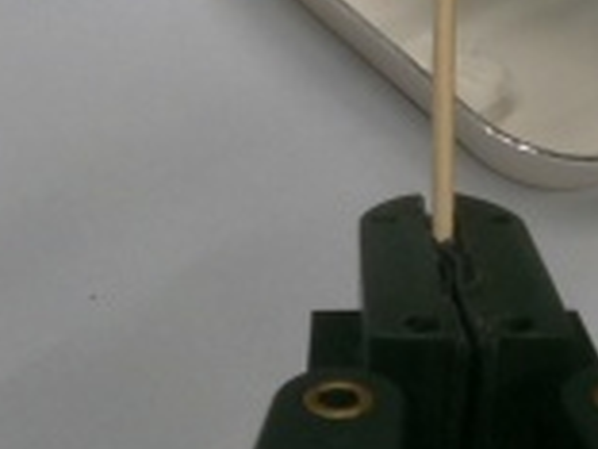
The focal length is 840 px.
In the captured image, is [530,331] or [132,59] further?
[132,59]

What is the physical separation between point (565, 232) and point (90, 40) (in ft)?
0.410

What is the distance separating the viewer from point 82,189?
0.606ft

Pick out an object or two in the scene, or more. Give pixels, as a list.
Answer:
- thin wooden skewer (442,5)

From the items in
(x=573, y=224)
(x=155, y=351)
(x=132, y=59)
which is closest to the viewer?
(x=155, y=351)

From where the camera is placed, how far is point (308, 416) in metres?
0.069

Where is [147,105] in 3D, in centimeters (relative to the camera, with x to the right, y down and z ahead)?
(-3.6, -2.8, 20.0)

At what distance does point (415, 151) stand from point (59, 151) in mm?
82

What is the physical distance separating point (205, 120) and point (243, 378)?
0.067m

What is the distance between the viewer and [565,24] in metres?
0.223

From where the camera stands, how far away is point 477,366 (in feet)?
0.255

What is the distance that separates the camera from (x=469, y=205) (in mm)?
105

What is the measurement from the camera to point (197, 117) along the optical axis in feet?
0.652

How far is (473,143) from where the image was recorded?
0.613ft

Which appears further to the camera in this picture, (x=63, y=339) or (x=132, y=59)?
(x=132, y=59)

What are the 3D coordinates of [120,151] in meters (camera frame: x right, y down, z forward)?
(-0.040, -0.017, 0.192)

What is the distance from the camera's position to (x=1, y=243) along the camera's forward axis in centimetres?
17.5
